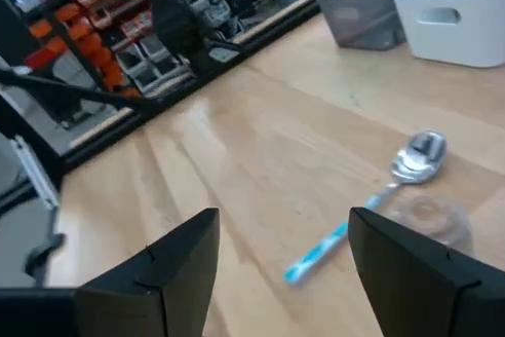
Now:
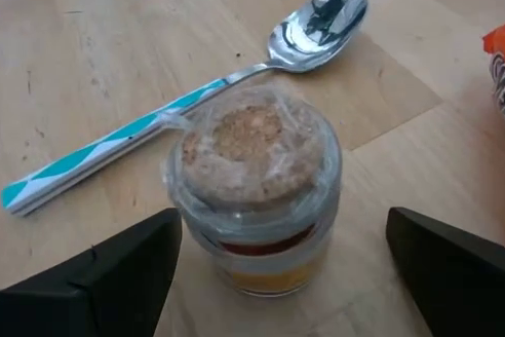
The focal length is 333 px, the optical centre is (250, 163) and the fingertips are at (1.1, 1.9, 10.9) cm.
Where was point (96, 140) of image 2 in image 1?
[320, 241]
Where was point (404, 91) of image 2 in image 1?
[486, 178]
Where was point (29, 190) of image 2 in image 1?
[302, 269]
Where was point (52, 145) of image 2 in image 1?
[294, 250]
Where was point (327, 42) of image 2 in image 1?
[429, 163]
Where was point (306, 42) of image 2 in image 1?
[417, 165]
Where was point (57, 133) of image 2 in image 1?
[293, 243]
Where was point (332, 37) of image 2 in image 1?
[431, 160]
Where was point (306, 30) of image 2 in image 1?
[415, 159]
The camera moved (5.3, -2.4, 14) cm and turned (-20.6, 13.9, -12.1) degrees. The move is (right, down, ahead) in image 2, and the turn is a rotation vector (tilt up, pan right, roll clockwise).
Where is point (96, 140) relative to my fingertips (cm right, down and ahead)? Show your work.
In image 1: (320, 241)
Lens distortion: small
Corrected for the turn = (320, 241) rotated by (20.6, -13.9, 12.1) degrees = (233, 124)
Shift in x = 233 − 96 = 137 px
Pixels from centre = 233 − 250 = -17 px
Depth = (focal length × move right − pixels from centre × move ahead) / shift = (333 × 5.3 − (-17) × 14) / 137 = (1764.9 − (-238)) / 137 = 2002.9 / 137 = 14.6 cm
Right of the camera = (x − centre x) × depth / focal length = (96 − 250) × 14.6 / 333 = -6.8 cm
Down from the camera = (y − centre y) × depth / focal length = (140 − 163) × 14.6 / 333 = -1.0 cm
From the fingertips = (right, down, depth) − fingertips = (-6.8, -1.0, 14.6) − (1.1, 1.9, 10.9) = (-7.9, -2.9, 3.7) cm
If I closed now, would that point be between the fingertips? no
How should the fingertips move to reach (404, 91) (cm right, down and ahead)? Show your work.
In image 1: (486, 178)
Lens distortion: small, but the parallax is too slight for a reliable depth
Depth by eye ≈ 14.5 cm
Right of the camera = (x − centre x) × depth / focal length = (404 − 250) × 14.5 / 333 = 6.7 cm
Down from the camera = (y − centre y) × depth / focal length = (91 − 163) × 14.5 / 333 = -3.1 cm
From the fingertips = (right, down, depth) − fingertips = (6.7, -3.1, 14.5) − (1.1, 1.9, 10.9) = (5.6, -5.0, 3.6) cm
If I closed now, would that point be between the fingertips? no
